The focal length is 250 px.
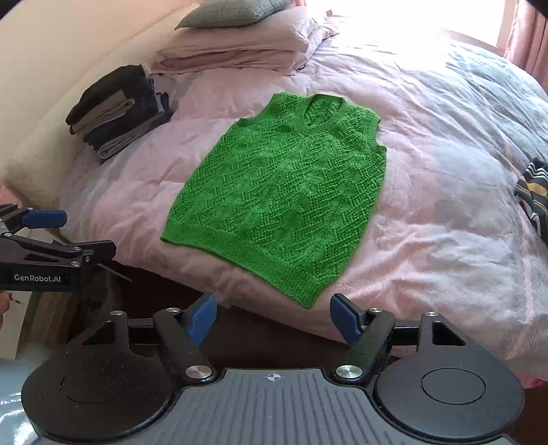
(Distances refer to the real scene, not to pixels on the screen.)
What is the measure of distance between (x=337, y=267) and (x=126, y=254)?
0.520 meters

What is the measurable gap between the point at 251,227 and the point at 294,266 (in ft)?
0.367

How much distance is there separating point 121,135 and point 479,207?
107.3 cm

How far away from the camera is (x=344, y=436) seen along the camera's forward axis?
3.7 centimetres

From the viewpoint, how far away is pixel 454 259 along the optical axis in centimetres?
38.7

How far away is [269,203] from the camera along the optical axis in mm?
497

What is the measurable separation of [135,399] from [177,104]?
0.984 meters

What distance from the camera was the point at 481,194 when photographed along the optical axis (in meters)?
0.426

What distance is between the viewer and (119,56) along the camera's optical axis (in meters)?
0.849

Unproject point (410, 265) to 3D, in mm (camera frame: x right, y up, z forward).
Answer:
(244, -49, 409)

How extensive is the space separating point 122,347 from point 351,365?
0.067m

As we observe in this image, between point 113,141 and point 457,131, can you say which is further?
point 113,141

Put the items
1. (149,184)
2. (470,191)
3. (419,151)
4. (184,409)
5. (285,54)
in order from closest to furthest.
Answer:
(184,409) → (470,191) → (419,151) → (149,184) → (285,54)

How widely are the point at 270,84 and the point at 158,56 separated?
65.3 centimetres

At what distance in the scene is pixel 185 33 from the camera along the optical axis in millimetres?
823

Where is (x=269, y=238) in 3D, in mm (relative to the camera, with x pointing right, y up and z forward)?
(-9, 0, 467)

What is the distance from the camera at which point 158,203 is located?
567 mm

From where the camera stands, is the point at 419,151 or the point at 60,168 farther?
the point at 60,168

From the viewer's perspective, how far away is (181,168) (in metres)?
0.613

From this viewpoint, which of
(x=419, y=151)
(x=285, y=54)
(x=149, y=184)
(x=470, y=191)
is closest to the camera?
(x=470, y=191)

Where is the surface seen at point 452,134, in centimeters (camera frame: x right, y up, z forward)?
(49.5, 28.9, 53.5)

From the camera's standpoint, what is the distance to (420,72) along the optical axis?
0.679 metres

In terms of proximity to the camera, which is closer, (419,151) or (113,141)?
(419,151)
